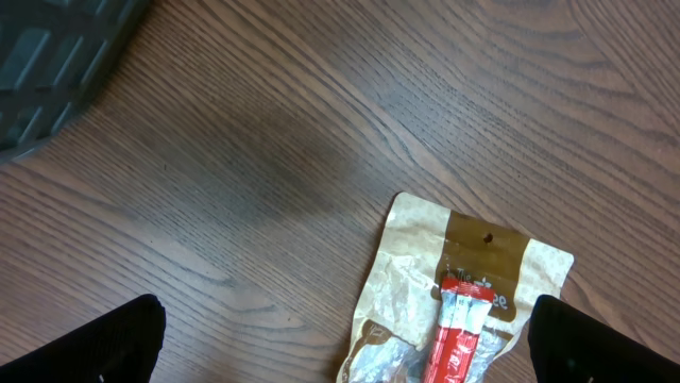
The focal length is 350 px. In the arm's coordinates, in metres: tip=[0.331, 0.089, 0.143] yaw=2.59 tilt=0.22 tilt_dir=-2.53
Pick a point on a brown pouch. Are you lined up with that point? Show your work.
Brown pouch: at (438, 243)
Going straight down, the gripper lands at: (320, 187)
Error right in the picture ≈ 0.085 m
Error up in the picture ≈ -0.041 m
Picture right, in the arm's axes = (cos(yaw), sin(yaw)) = (cos(2.59), sin(2.59)) = (-0.852, 0.524)
Picture up, in the arm's axes = (-sin(yaw), cos(yaw)) = (-0.524, -0.852)
Move = error right × picture right + error up × picture up = 0.085 × (-0.852, 0.524) + (-0.041) × (-0.524, -0.852) = (-0.051, 0.079) m
Target = tip + move = (0.331, 0.089) + (-0.051, 0.079) = (0.280, 0.168) m
Length of the move = √((-0.051)² + 0.079²) = 0.094 m
Lined up (within 0.02 m)? 0.094 ≥ 0.02, so no
